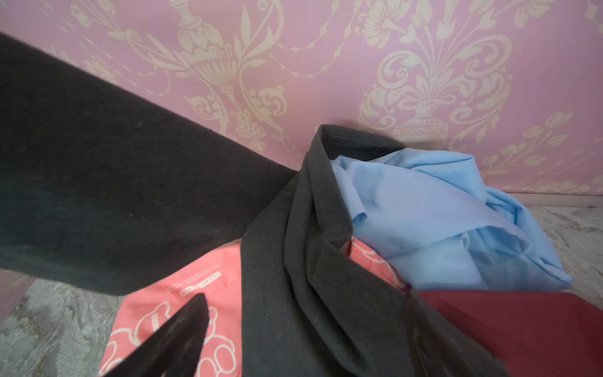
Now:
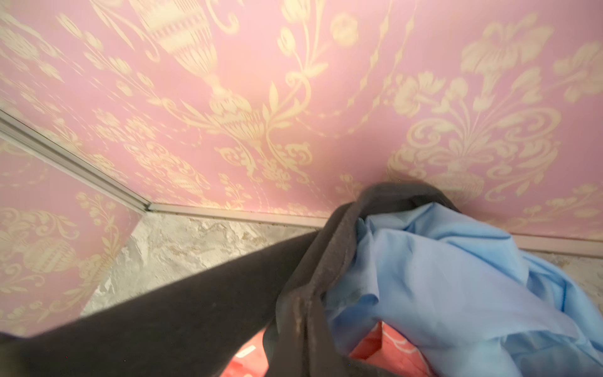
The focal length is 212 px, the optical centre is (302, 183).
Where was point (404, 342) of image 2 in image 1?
[373, 253]
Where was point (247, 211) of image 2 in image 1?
hidden
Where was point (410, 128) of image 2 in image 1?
[381, 63]
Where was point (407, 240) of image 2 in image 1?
[378, 169]
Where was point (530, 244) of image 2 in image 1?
hidden
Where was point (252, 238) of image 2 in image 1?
hidden
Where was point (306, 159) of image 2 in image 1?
[281, 108]
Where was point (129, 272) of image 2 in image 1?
hidden
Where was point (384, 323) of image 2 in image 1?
[355, 239]
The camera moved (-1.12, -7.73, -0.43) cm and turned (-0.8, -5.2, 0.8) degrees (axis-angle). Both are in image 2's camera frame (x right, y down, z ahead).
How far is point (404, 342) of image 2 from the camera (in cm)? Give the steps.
Match in image 1: (373, 253)
Lens distortion: small, but non-square pixels can throw off triangulation
Depth by eye: about 18.2 cm
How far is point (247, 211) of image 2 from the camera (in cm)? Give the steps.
Match in image 1: hidden, so can't triangulate
Depth by eye: about 56.4 cm
